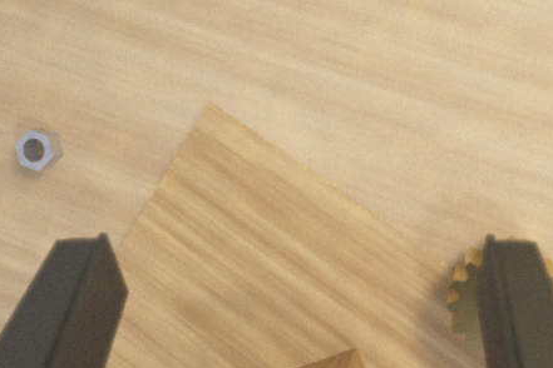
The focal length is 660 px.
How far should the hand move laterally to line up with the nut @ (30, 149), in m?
Left: 0.106 m.

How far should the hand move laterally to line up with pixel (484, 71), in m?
Right: 0.049 m.

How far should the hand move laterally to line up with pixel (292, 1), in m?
Left: 0.012 m.

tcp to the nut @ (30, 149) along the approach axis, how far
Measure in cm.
10.0 cm.

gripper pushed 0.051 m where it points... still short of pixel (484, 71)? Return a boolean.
True

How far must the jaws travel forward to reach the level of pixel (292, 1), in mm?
119 mm.

